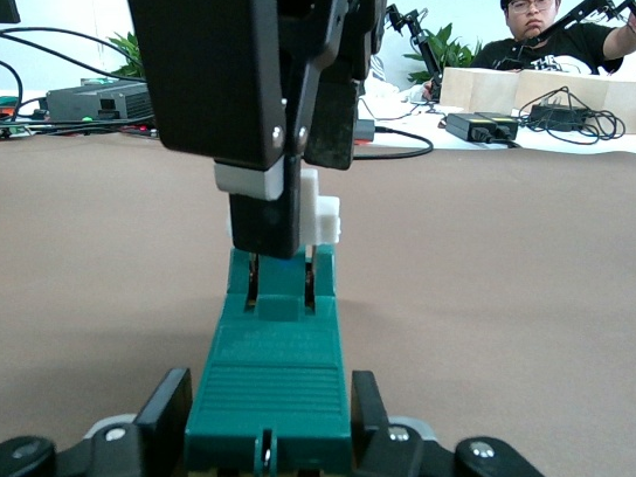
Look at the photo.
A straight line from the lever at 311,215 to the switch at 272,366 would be 2.1 inches long.
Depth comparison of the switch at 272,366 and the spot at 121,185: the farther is the spot at 121,185.
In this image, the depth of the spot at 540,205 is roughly 15.6 inches.
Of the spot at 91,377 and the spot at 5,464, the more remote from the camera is the spot at 91,377.
